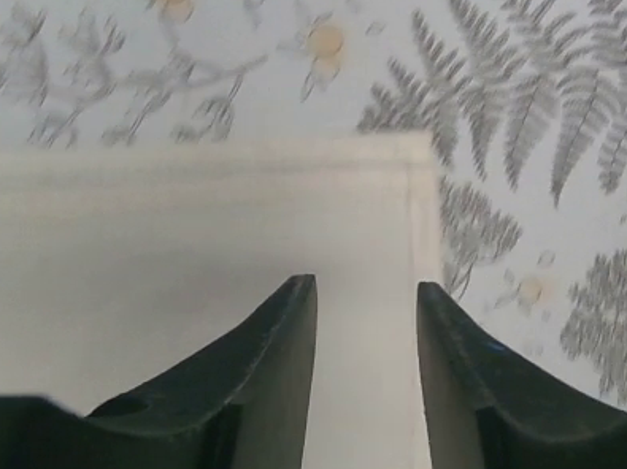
Measured from the fingertips, the floral cloth at pixel column 567, row 3 is 6.3 inches away.
